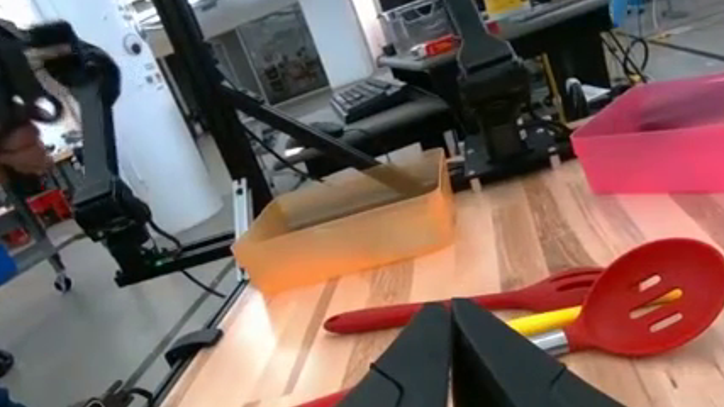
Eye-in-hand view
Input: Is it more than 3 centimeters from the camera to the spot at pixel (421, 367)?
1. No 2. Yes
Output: 2. Yes
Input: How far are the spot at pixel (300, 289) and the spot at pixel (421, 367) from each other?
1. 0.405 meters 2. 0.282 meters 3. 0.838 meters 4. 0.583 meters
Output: 4. 0.583 meters
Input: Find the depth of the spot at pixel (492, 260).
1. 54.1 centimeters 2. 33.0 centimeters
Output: 1. 54.1 centimeters
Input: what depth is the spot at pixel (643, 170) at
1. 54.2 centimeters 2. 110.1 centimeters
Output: 1. 54.2 centimeters
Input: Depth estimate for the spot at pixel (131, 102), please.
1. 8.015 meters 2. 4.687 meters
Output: 2. 4.687 meters
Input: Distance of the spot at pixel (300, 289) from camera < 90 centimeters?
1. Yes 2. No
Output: 1. Yes
